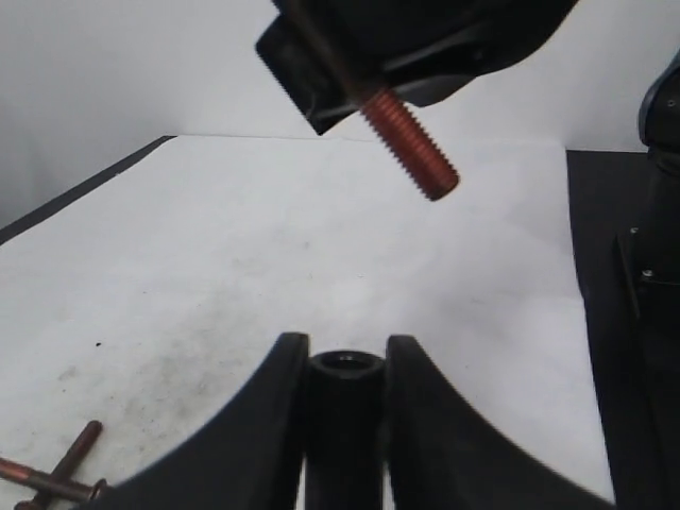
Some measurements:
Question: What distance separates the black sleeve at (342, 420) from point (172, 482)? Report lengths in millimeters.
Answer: Taking depth into account, the black sleeve at (342, 420) and point (172, 482) are 48 millimeters apart.

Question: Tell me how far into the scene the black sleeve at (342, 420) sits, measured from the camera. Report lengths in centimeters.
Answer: The black sleeve at (342, 420) sits 10.5 centimeters from the camera.

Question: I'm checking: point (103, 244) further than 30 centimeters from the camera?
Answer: yes

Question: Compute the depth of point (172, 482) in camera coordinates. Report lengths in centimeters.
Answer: Point (172, 482) sits 6.3 centimeters from the camera.

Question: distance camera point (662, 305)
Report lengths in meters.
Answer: From where the picture was taken, point (662, 305) is about 0.386 meters away.

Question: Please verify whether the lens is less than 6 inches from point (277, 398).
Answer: yes

